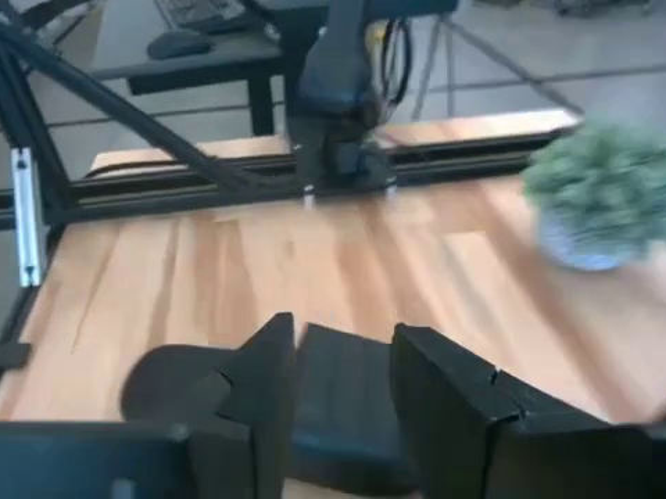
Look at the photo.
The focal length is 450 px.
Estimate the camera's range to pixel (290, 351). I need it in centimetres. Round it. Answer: 9
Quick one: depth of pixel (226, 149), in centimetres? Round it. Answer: 68
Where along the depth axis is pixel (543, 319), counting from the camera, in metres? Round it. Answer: 0.44
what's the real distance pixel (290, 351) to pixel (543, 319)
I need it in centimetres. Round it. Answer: 41
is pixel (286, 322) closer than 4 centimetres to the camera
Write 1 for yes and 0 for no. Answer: 0
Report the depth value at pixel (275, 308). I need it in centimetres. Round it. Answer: 44
